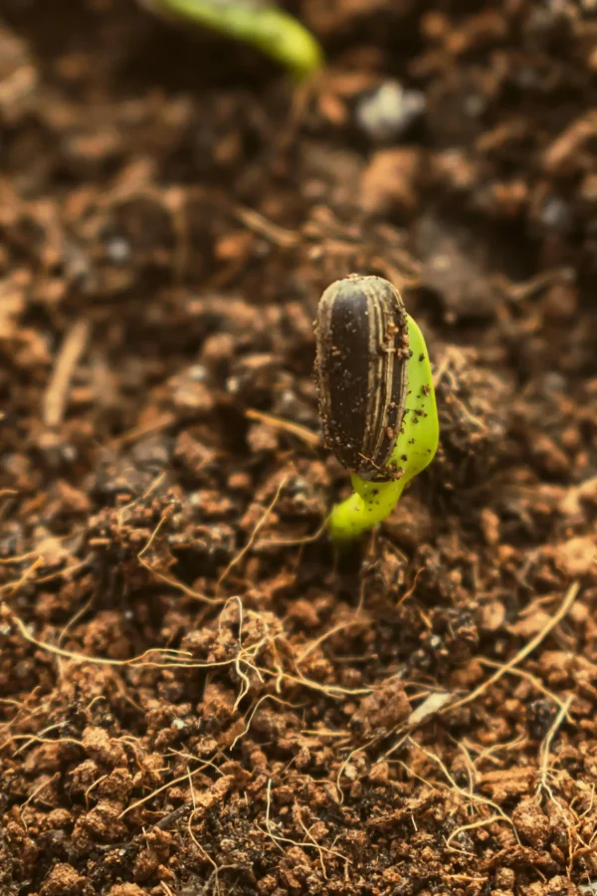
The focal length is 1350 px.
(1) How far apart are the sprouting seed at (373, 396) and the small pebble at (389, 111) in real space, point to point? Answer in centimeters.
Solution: 4.7cm.
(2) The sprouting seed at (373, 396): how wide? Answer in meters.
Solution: 0.006m.
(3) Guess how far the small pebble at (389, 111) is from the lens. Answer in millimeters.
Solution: 114mm.
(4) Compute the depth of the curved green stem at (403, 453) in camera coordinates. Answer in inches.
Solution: 3.1in.
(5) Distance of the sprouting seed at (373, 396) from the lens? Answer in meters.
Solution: 0.075m.
